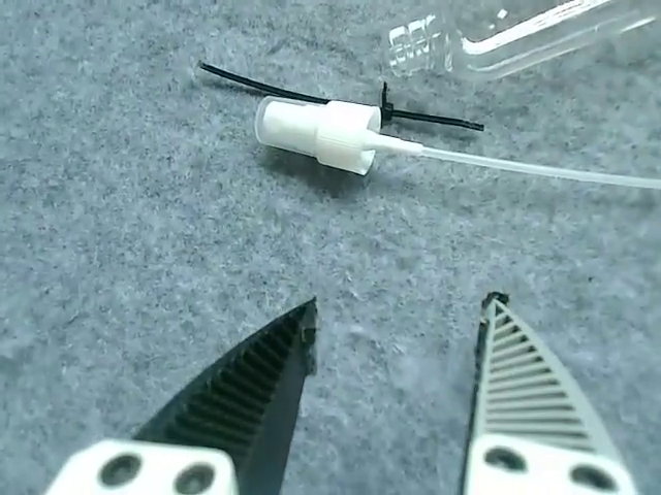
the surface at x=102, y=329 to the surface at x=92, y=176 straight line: 59 mm.
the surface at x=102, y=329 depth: 169 mm.
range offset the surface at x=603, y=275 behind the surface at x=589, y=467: 78 mm.
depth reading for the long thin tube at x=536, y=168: 159 mm.
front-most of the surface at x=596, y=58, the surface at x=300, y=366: The surface at x=300, y=366.
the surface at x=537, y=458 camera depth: 73 mm.
